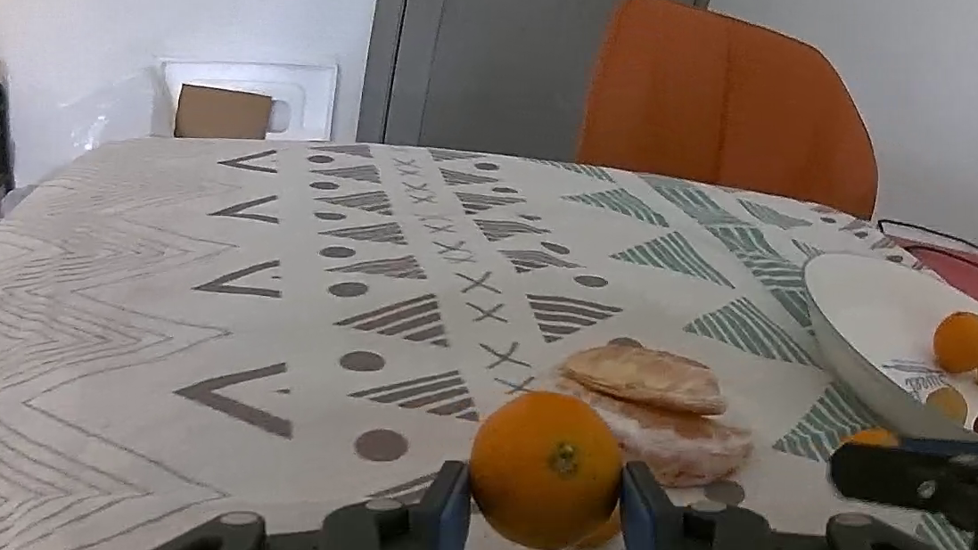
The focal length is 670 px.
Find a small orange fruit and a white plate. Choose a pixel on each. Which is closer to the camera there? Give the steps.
Small orange fruit: at (543, 455), depth ≈ 14.1 cm
White plate: at (879, 314), depth ≈ 39.5 cm
Compare the depths: 14.1 < 39.5
Closer: small orange fruit
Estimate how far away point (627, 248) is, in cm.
41.6
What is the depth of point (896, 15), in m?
1.075
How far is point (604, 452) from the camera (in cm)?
14.7
